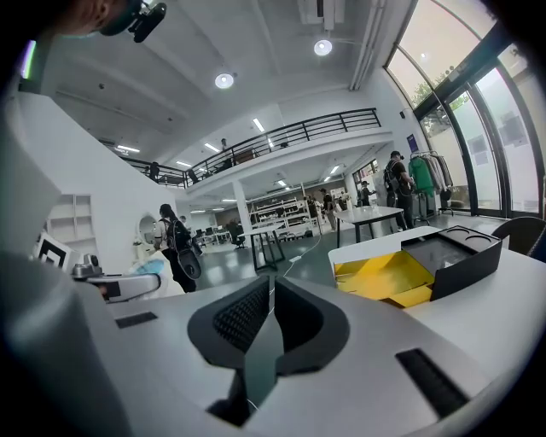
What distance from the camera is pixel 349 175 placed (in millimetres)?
5853

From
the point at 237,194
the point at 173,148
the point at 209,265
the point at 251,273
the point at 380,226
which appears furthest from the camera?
the point at 173,148

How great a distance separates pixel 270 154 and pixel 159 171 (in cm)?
420.2

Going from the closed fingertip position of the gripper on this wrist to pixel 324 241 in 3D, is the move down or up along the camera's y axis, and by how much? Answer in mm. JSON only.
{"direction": "down", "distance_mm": 644}

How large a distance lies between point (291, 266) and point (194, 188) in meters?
4.50

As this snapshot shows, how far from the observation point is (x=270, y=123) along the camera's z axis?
550.9 centimetres

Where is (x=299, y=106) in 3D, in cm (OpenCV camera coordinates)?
(93.0, -378.5, 375.0)

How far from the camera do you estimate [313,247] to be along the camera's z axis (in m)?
2.84

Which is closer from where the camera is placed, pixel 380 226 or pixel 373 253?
pixel 373 253

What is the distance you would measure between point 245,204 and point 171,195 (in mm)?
2146

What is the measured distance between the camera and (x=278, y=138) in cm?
406.3

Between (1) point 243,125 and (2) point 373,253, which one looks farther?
(1) point 243,125

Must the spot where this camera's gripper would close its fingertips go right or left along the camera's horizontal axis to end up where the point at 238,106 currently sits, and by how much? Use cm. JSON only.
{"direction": "left", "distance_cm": 131.0}

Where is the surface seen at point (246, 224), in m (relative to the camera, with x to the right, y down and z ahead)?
(-0.888, 0.347, 4.113)

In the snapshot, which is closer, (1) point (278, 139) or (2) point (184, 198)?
(1) point (278, 139)

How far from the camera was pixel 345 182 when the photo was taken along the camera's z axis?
236.93 inches

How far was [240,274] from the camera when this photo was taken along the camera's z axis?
2.36 meters

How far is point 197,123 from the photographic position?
13.944 feet

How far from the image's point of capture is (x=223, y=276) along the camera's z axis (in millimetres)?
2422

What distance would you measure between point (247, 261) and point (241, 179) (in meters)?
2.62

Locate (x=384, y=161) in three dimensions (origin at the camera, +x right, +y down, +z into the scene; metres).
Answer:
(3.928, -1.830, 3.569)

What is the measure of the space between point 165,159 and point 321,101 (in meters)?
7.60

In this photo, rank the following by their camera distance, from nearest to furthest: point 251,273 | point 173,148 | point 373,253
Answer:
point 373,253
point 251,273
point 173,148

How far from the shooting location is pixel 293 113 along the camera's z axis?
3.85 metres

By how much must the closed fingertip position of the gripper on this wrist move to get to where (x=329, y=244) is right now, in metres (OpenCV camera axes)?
(1.279, 0.654, 2.640)

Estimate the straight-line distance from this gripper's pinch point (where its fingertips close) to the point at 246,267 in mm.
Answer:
2844

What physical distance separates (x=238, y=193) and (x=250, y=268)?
2495 mm
